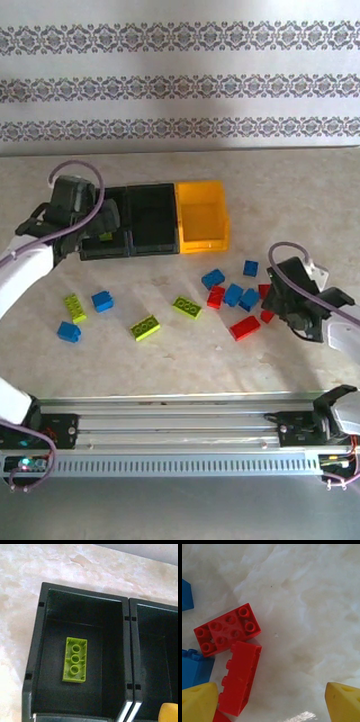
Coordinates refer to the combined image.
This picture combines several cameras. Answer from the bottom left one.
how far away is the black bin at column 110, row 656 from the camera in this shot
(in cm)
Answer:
25.9 cm
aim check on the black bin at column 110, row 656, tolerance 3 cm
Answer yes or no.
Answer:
No
